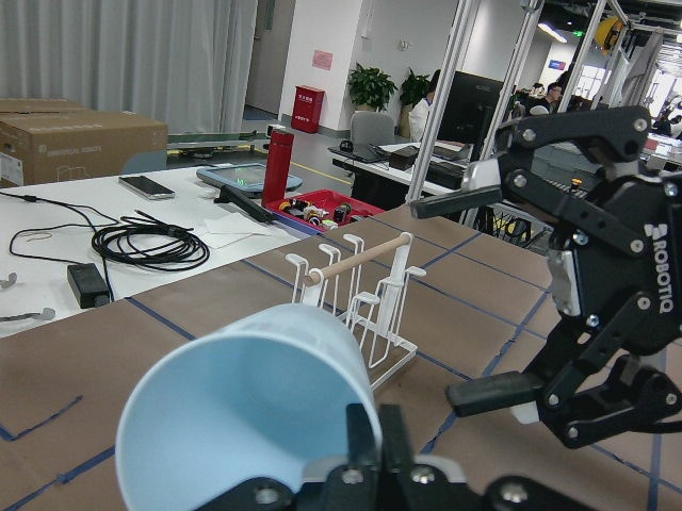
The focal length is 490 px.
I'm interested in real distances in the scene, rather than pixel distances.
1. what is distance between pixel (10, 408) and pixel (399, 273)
That's roughly 496 millimeters.
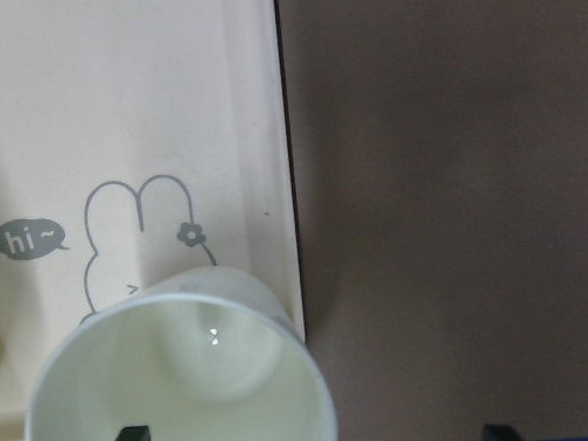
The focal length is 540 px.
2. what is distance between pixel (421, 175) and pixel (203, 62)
That's roughly 93 millimeters.
